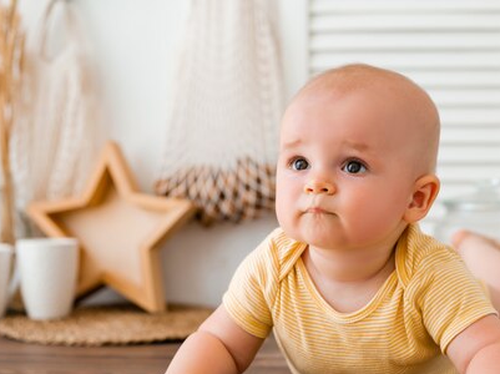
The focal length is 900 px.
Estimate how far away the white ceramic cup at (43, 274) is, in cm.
169.2
